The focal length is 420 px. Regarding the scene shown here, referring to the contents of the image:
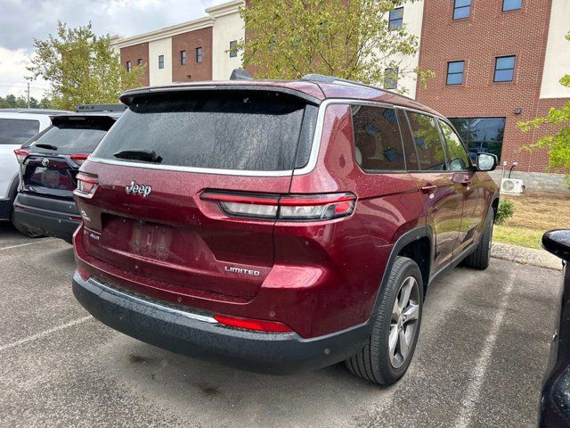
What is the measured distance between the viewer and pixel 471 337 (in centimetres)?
350

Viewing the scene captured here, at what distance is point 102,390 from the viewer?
2609mm

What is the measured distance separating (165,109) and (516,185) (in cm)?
1937

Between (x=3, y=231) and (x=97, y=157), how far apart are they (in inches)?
211

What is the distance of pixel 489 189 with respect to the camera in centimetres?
485

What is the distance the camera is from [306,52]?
7828 millimetres

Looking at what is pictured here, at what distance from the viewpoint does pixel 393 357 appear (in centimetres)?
265

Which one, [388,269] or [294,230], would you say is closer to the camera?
[294,230]

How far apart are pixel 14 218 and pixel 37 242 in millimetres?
1054

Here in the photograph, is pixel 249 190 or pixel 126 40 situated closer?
pixel 249 190

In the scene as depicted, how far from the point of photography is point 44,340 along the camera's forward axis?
10.6 ft

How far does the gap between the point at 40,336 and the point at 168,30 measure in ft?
121

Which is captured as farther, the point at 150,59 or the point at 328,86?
the point at 150,59

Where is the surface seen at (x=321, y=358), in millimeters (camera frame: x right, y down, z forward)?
(179, 700, 2055)

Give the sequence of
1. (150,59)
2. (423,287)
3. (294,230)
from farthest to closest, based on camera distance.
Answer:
(150,59)
(423,287)
(294,230)

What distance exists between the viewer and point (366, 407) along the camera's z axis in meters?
2.51

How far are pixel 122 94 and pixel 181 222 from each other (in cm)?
114

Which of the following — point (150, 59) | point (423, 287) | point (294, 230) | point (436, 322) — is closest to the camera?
point (294, 230)

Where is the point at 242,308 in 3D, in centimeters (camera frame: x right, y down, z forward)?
(-20, 44, 197)

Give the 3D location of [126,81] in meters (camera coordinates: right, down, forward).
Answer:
(-6.80, -5.69, 18.25)

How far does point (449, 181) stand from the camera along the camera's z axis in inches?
134

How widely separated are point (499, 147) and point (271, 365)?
22.7 m

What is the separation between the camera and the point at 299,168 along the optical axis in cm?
192
